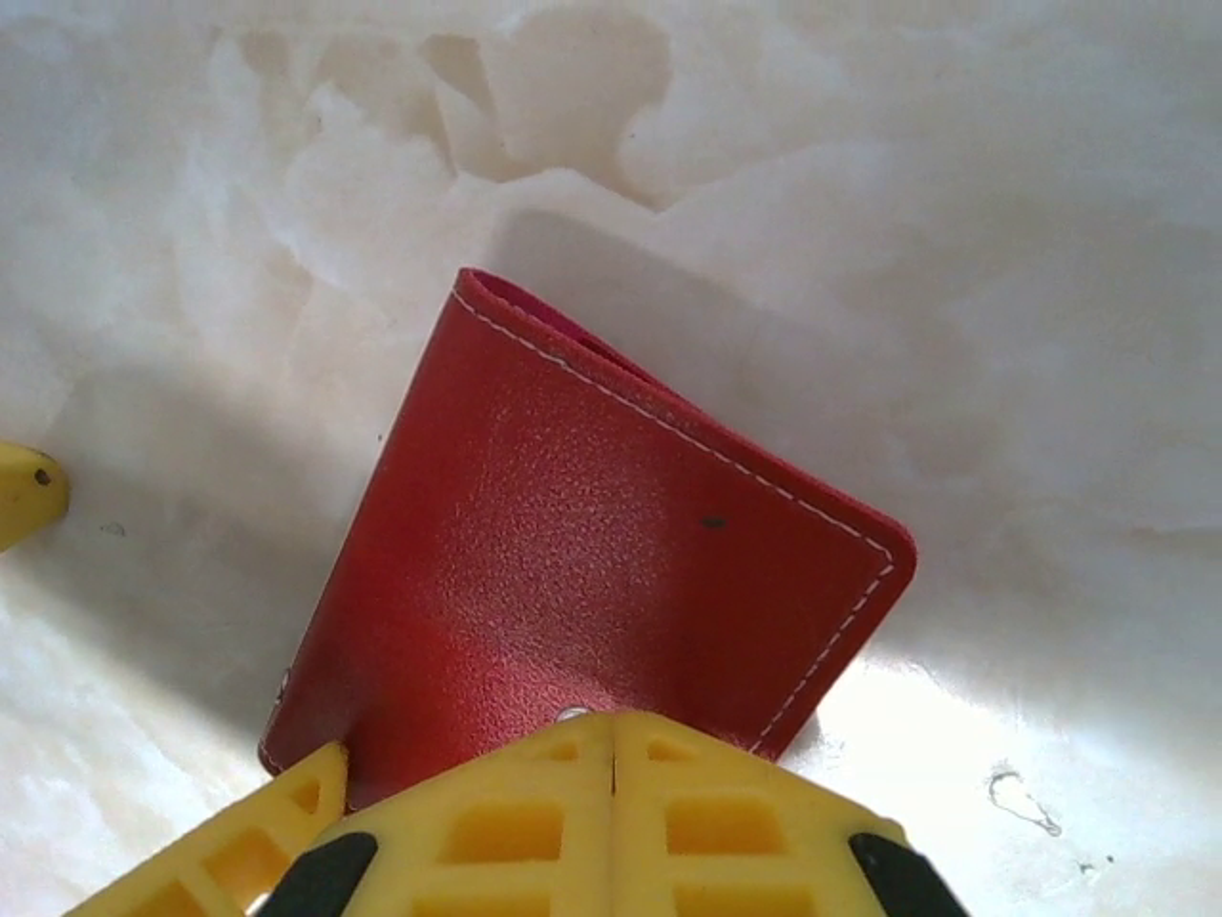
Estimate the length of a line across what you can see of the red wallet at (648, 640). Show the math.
True size ~ 7.6 cm
Endpoints: (358, 513), (811, 712)
Size in the image = sqrt((811 - 358)**2 + (712 - 513)**2) = 495 px
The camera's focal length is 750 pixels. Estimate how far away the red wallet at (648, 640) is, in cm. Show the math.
Depth = focal length * true size / size in the image = 750 * 7.6 / 495 = 11.5 cm
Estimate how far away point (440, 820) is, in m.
0.067
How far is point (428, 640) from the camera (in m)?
0.121
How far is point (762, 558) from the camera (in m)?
0.099
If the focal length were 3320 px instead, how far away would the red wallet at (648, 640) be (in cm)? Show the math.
Depth = focal length * true size / size in the image = 3320 * 7.6 / 495 = 51.0 cm
